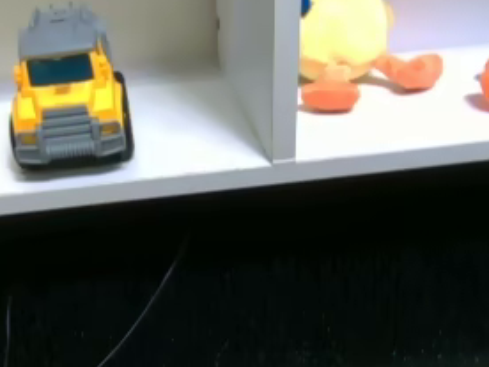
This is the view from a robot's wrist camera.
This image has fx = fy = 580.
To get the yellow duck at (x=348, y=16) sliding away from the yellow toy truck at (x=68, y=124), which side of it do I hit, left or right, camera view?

left

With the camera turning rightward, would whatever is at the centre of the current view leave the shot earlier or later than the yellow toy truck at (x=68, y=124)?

later

